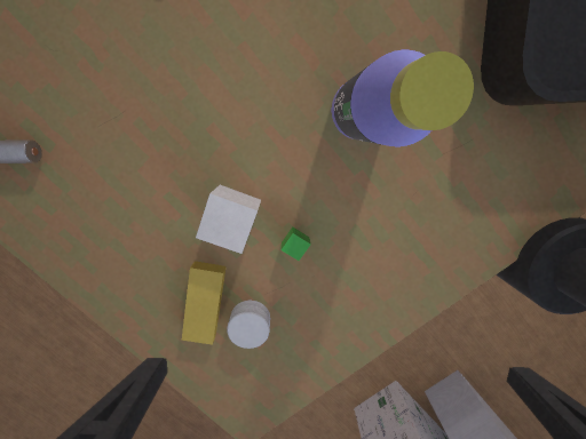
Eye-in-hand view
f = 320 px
[INFO] required gripper move to reach the bottle (inches): 1.4 right, then 2.7 up, then 3.0 forward
[INFO] vertical error from the gripper's centerline to the spot at (x=136, y=15), wrist view (inches): 5.4 up
[INFO] the cylinder horizontal side vs hand: left
[INFO] required lateral move for the block located at (x=203, y=302): left
[INFO] fingertip move to the spot at (x=272, y=157) (inches): 1.2 left, then 1.3 up, then 8.3 forward
[INFO] measured fingertip distance to the block located at (x=228, y=218) (inches): 7.3
